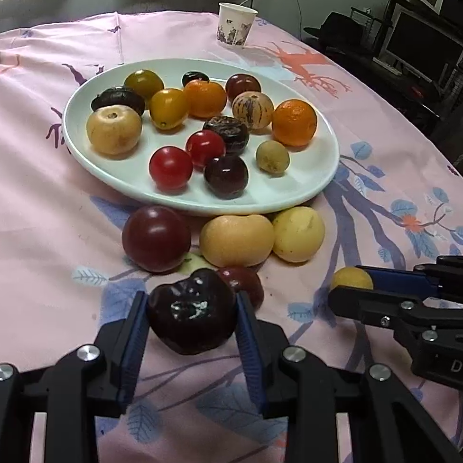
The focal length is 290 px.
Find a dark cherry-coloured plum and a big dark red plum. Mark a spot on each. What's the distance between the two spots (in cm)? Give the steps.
Dark cherry-coloured plum: pixel (192, 315), depth ≈ 10.5 cm
Big dark red plum: pixel (156, 237), depth ≈ 15.9 cm
Difference in the image plane ≈ 3.3 cm
Depth difference = 15.9 - 10.5 = 5.4 cm
Total distance = √(difference in the image plane² + depth difference²) = √(3.3² + 5.4²) = 6.3 cm
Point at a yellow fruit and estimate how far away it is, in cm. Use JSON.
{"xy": [298, 234], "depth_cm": 17.5}
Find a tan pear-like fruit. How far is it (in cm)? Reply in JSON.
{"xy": [236, 239], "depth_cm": 16.4}
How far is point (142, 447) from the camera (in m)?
0.113
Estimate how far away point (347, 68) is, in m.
0.979
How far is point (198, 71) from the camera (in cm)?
31.2
